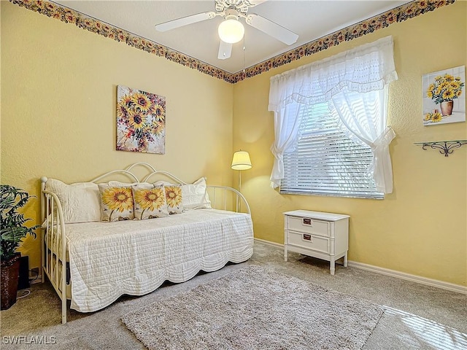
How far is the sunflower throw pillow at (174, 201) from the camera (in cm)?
288.9
